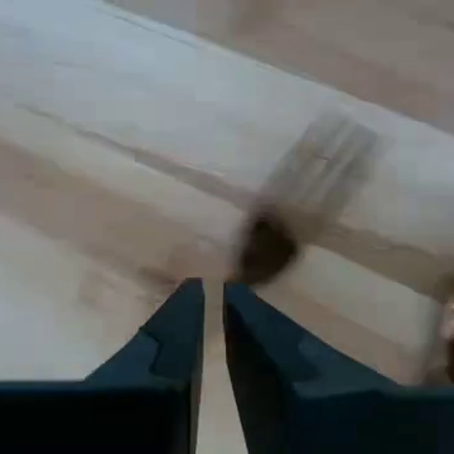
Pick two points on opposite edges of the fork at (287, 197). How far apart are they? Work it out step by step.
True size: about 2.4 cm
Endpoints: (266, 182), (328, 227)
Size in the image = sqrt((328 - 266)^2 + (227 - 182)^2) = 77 px
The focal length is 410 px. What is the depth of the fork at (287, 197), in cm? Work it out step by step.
Depth = focal length * true size / size in the image = 410 * 2.4 / 77 = 12.8 cm
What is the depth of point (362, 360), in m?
0.136
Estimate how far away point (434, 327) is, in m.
0.126
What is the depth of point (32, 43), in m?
0.150
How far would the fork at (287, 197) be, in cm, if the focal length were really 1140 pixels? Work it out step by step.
Depth = focal length * true size / size in the image = 1140 * 2.4 / 77 = 35.5 cm
